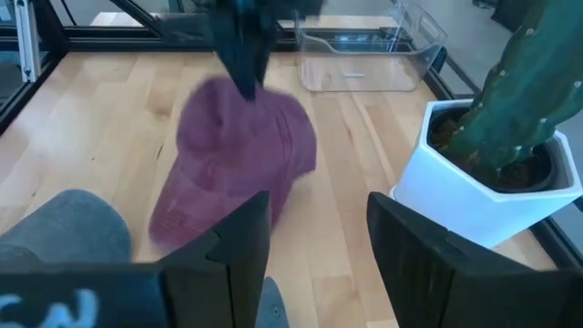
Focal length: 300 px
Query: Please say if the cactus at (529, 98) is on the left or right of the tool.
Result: Right, judging by the image.
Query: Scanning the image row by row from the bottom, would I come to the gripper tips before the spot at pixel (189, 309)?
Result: No.
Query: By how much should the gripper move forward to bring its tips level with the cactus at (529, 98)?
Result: Roughly 5 in ahead of the tips.
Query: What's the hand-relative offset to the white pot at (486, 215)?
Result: That's 6 in right, 3 in down and 5 in forward.
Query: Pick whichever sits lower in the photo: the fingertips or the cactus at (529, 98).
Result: The fingertips are lower in the photo.
